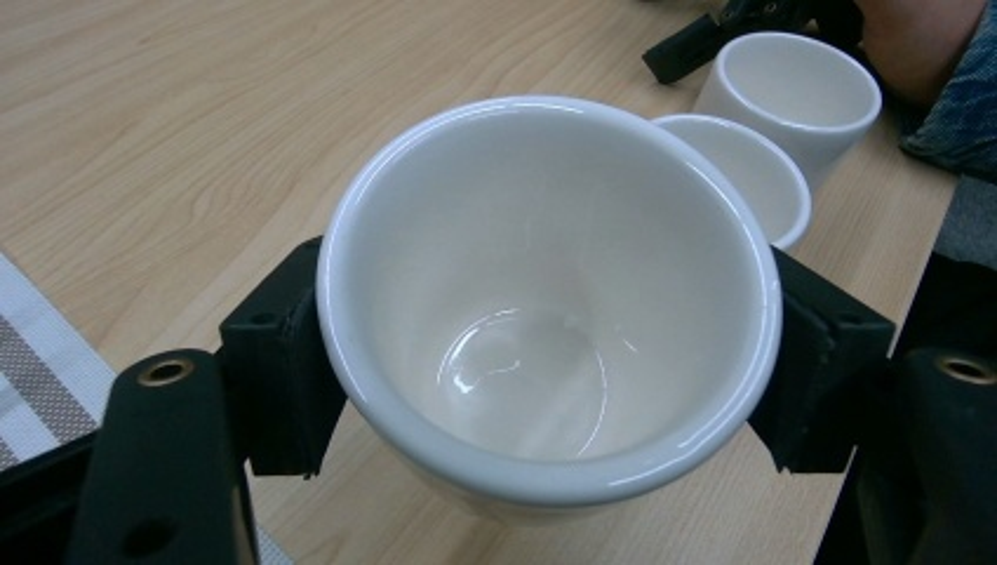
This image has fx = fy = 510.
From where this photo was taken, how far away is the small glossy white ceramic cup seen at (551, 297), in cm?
approximately 12.1 cm
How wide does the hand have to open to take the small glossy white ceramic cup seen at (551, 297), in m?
approximately 0.070 m
